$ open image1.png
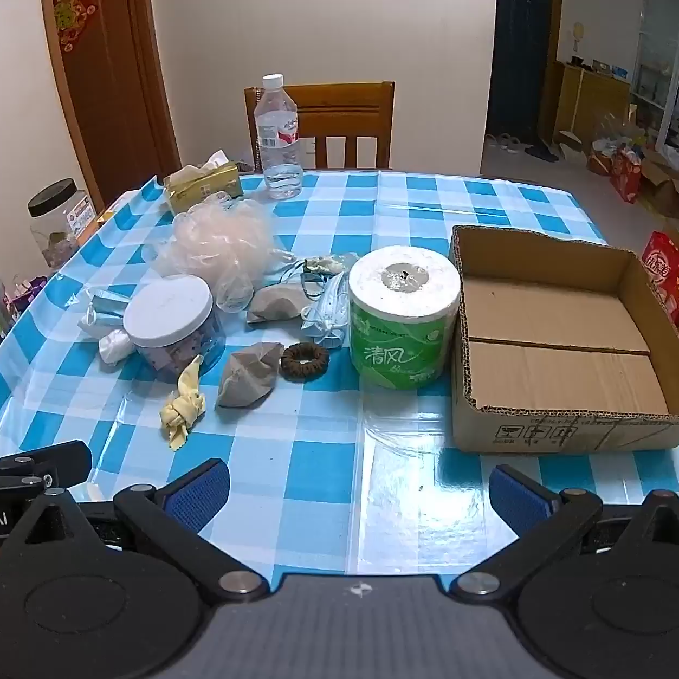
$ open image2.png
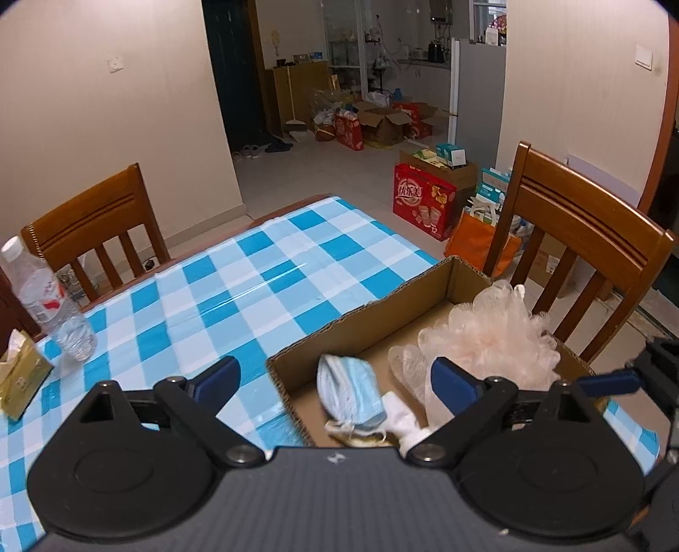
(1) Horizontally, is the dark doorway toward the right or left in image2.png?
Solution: left
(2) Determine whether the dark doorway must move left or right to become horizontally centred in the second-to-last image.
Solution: left
